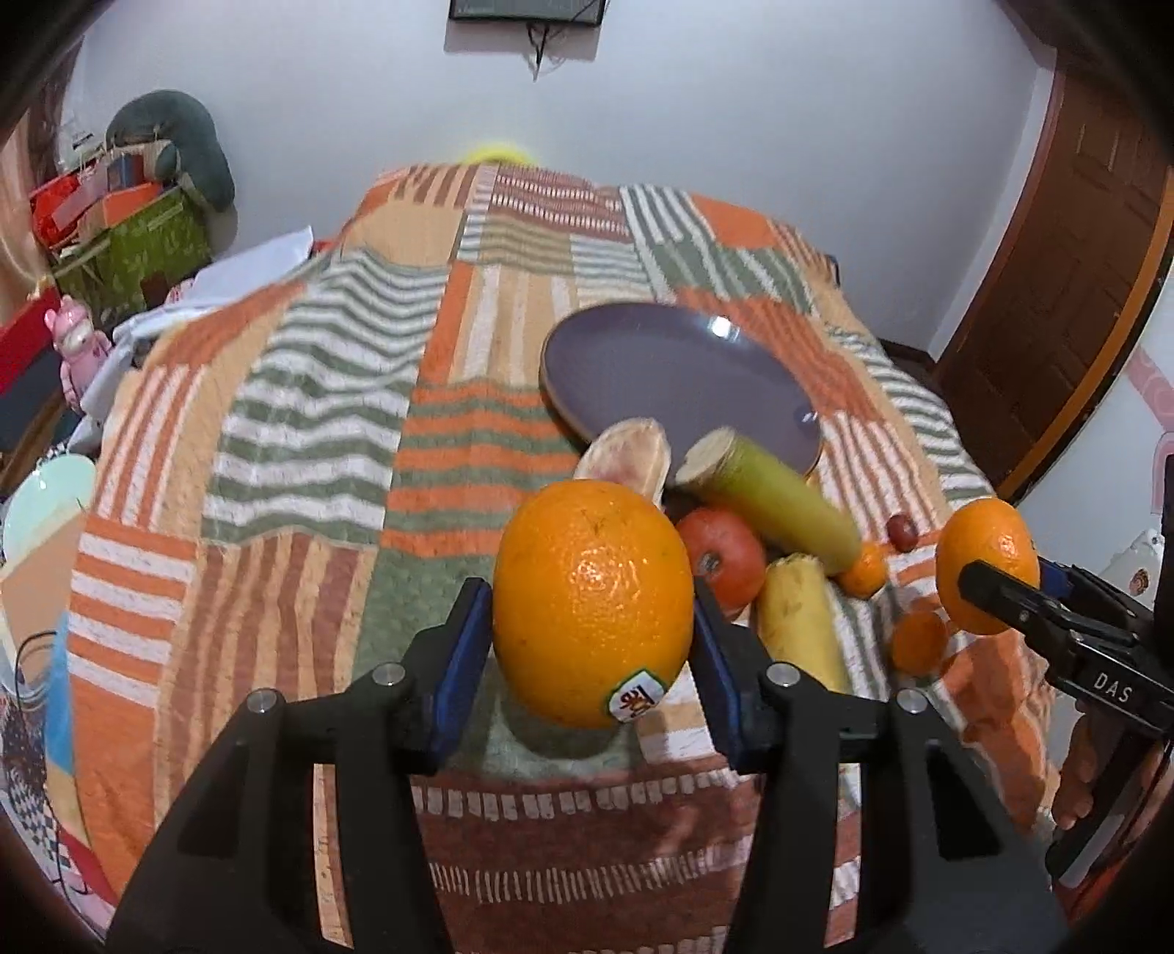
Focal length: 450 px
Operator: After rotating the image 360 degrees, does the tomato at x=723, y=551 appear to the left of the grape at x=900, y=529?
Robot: Yes
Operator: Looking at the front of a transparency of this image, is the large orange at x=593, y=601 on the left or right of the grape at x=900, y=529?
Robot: Left
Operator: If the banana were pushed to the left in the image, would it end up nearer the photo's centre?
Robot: Yes
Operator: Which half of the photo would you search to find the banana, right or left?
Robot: Right
